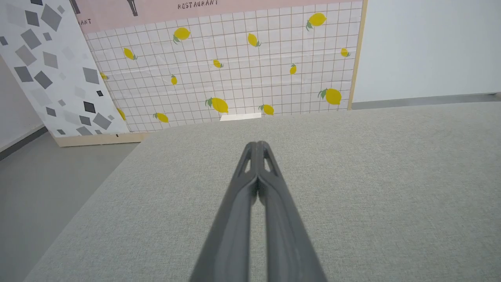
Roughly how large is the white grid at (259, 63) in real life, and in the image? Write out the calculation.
Physical span ≈ 124.4 cm
Edge pixels: (105, 81), (356, 53)
Apparent span = √((356 - 105)² + (81 - 53)²) = 253 px
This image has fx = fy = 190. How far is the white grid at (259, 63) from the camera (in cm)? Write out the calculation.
Depth = focal length × physical span / apparent span = 190 × 124.4 / 253 = 93.4 cm
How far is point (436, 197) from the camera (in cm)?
24.4
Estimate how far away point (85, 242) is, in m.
0.262
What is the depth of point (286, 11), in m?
0.790
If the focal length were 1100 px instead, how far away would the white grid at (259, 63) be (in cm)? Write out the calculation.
Depth = focal length × physical span / apparent span = 1100 × 124.4 / 253 = 540.9 cm
